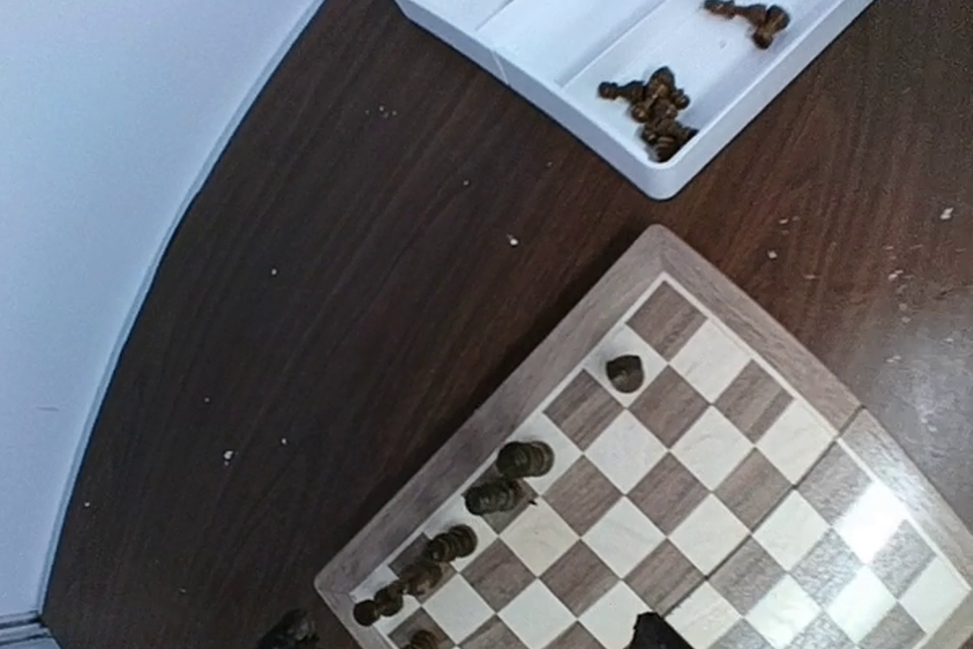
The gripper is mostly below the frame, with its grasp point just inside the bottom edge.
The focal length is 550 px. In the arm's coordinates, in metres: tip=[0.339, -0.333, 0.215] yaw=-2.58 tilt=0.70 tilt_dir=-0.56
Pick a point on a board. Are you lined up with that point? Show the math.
Board: pixel (733, 498)
Spot straight below the gripper: (597, 533)
Gap right in the image ≈ 0.068 m
Gap up in the image ≈ 0.015 m
Image right, in the arm's axes = (cos(yaw), sin(yaw)) = (cos(-2.58), sin(-2.58)) = (-0.846, -0.533)
Image up, in the arm's axes = (-sin(yaw), cos(yaw)) = (0.533, -0.846)
Move = gap right · image right + gap up · image up = 0.068 · (-0.846, -0.533) + 0.015 · (0.533, -0.846) = (-0.050, -0.049) m
Goal = tip + move = (0.339, -0.333) + (-0.050, -0.049) = (0.289, -0.382) m
Length of the move = √((-0.050)² + (-0.049)²) = 0.070 m
Lined up (within 0.02 m)? 0.070 ≥ 0.02, so no
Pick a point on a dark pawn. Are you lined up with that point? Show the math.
Dark pawn: pixel (424, 644)
Spot straight below the gripper: (597, 533)
Gap right in the image ≈ -0.090 m
Gap up in the image ≈ -0.065 m
Image right, in the arm's axes = (cos(yaw), sin(yaw)) = (cos(-2.58), sin(-2.58)) = (-0.846, -0.533)
Image up, in the arm's axes = (-sin(yaw), cos(yaw)) = (0.533, -0.846)
Move = gap right · image right + gap up · image up = -0.090 · (-0.846, -0.533) + (-0.065) · (0.533, -0.846) = (0.041, 0.103) m
Goal = tip + move = (0.339, -0.333) + (0.041, 0.103) = (0.380, -0.230) m
Length of the move = √(0.041² + 0.103²) = 0.111 m
Lined up (within 0.02 m)? 0.111 ≥ 0.02, so no
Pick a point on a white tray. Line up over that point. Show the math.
White tray: pixel (613, 18)
Spot straight below the gripper: (597, 533)
Gap right in the image ≈ 0.032 m
Gap up in the image ≈ 0.324 m
Image right, in the arm's axes = (cos(yaw), sin(yaw)) = (cos(-2.58), sin(-2.58)) = (-0.846, -0.533)
Image up, in the arm's axes = (-sin(yaw), cos(yaw)) = (0.533, -0.846)
Move = gap right · image right + gap up · image up = 0.032 · (-0.846, -0.533) + 0.324 · (0.533, -0.846) = (0.146, -0.291) m
Goal = tip + move = (0.339, -0.333) + (0.146, -0.291) = (0.485, -0.624) m
Length of the move = √(0.146² + (-0.291)²) = 0.326 m
Already lined up (within 0.02 m)? 0.326 ≥ 0.02, so no
